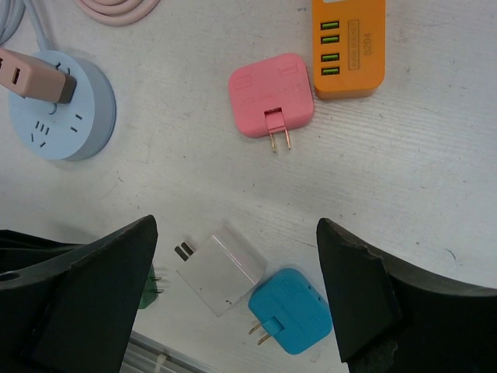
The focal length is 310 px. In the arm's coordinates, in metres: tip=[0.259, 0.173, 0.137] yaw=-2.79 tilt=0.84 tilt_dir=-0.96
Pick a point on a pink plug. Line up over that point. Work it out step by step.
Pink plug: at (269, 89)
Where the gripper would land: (279, 198)
Offset right in the image: about -0.006 m
Offset up in the image: about 0.089 m
Image right, in the arm's axes = (cos(yaw), sin(yaw)) = (cos(-2.79), sin(-2.79)) = (-0.939, -0.344)
Image up, in the arm's axes = (-sin(yaw), cos(yaw)) = (0.344, -0.939)
Move = offset right * image right + offset up * image up = -0.006 * (-0.939, -0.344) + 0.089 * (0.344, -0.939) = (0.036, -0.082) m
Goal = tip + move = (0.259, 0.173) + (0.036, -0.082) = (0.295, 0.091) m
Length of the move = sqrt(0.036^2 + (-0.082)^2) = 0.090 m
Already lined up (within 0.02 m)? 0.090 >= 0.02, so no
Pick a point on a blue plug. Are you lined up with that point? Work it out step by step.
Blue plug: at (287, 306)
Where the gripper would land: (279, 198)
Offset right in the image: about 0.011 m
Offset up in the image: about -0.091 m
Image right, in the arm's axes = (cos(yaw), sin(yaw)) = (cos(-2.79), sin(-2.79)) = (-0.939, -0.344)
Image up, in the arm's axes = (-sin(yaw), cos(yaw)) = (0.344, -0.939)
Move = offset right * image right + offset up * image up = 0.011 * (-0.939, -0.344) + (-0.091) * (0.344, -0.939) = (-0.042, 0.082) m
Goal = tip + move = (0.259, 0.173) + (-0.042, 0.082) = (0.217, 0.255) m
Length of the move = sqrt((-0.042)^2 + 0.082^2) = 0.092 m
Lined up (within 0.02 m)? 0.092 >= 0.02, so no
